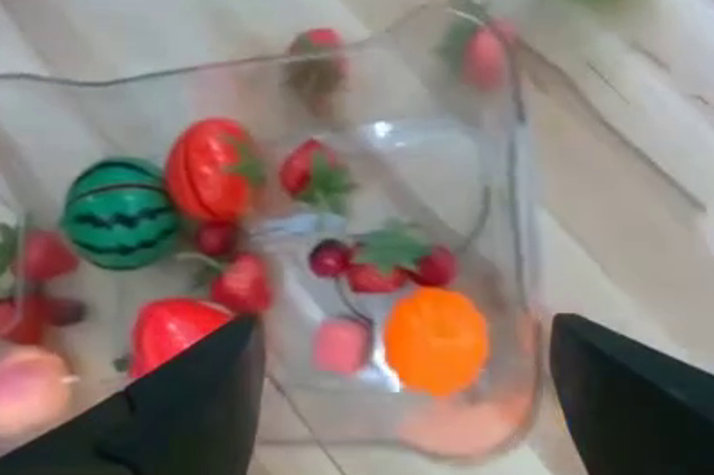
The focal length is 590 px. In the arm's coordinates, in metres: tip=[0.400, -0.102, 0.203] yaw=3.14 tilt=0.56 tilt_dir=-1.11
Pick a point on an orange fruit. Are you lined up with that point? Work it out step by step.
Orange fruit: pixel (436, 339)
Going straight down, the gripper lands at: (496, 327)
Error right in the image ~ -0.025 m
Error up in the image ~ -0.005 m
Image right, in the arm's axes = (cos(yaw), sin(yaw)) = (cos(3.14), sin(3.14)) = (-1.000, 0.002)
Image up, in the arm's axes = (-sin(yaw), cos(yaw)) = (-0.002, -1.000)
Move = error right * image right + error up * image up = -0.025 * (-1.000, 0.002) + (-0.005) * (-0.002, -1.000) = (0.025, 0.005) m
Target = tip + move = (0.400, -0.102) + (0.025, 0.005) = (0.425, -0.097) m
Length of the move = sqrt(0.025**2 + 0.005**2) = 0.025 m
Lined up (within 0.02 m)? 0.025 >= 0.02, so no
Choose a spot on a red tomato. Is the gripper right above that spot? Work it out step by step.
Red tomato: pixel (213, 161)
Going straight down, the gripper lands at: (496, 327)
Error right in the image ~ -0.133 m
Error up in the image ~ 0.083 m
Image right, in the arm's axes = (cos(yaw), sin(yaw)) = (cos(3.14), sin(3.14)) = (-1.000, 0.002)
Image up, in the arm's axes = (-sin(yaw), cos(yaw)) = (-0.002, -1.000)
Move = error right * image right + error up * image up = -0.133 * (-1.000, 0.002) + 0.083 * (-0.002, -1.000) = (0.133, -0.083) m
Target = tip + move = (0.400, -0.102) + (0.133, -0.083) = (0.533, -0.185) m
Length of the move = sqrt(0.133**2 + (-0.083)**2) = 0.157 m
Lined up (within 0.02 m)? 0.157 >= 0.02, so no
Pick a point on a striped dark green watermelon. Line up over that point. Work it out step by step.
Striped dark green watermelon: pixel (121, 222)
Going straight down, the gripper lands at: (496, 327)
Error right in the image ~ -0.181 m
Error up in the image ~ 0.053 m
Image right, in the arm's axes = (cos(yaw), sin(yaw)) = (cos(3.14), sin(3.14)) = (-1.000, 0.002)
Image up, in the arm's axes = (-sin(yaw), cos(yaw)) = (-0.002, -1.000)
Move = error right * image right + error up * image up = -0.181 * (-1.000, 0.002) + 0.053 * (-0.002, -1.000) = (0.181, -0.053) m
Target = tip + move = (0.400, -0.102) + (0.181, -0.053) = (0.581, -0.155) m
Length of the move = sqrt(0.181**2 + (-0.053)**2) = 0.189 m
Lined up already (within 0.02 m)? 0.189 >= 0.02, so no
